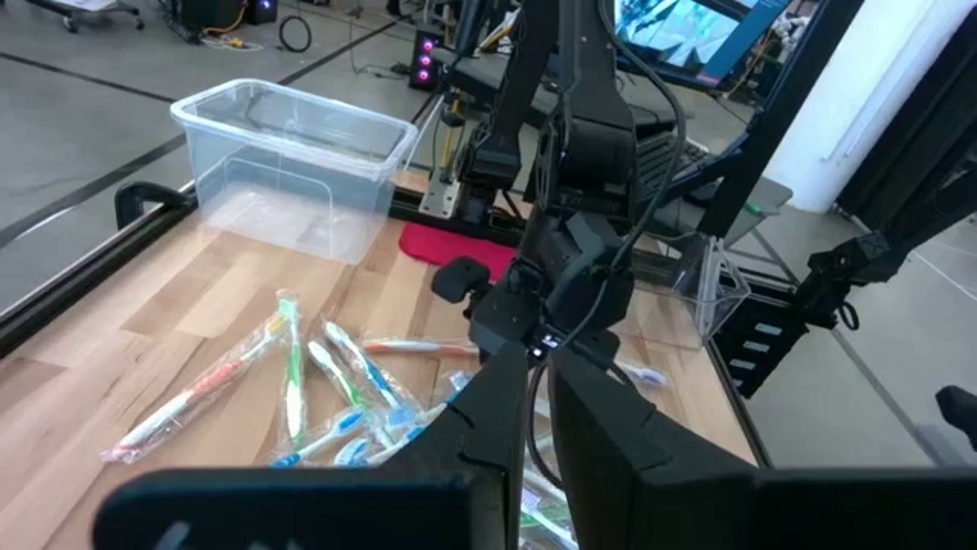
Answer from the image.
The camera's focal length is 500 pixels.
For the fingertips to be even with the toothbrush at (344,427), the arm must advance 10.4 inches.
Aligning the claw with the toothbrush at (344,427) in the gripper frame takes 5.5 inches left and 8.4 inches down.
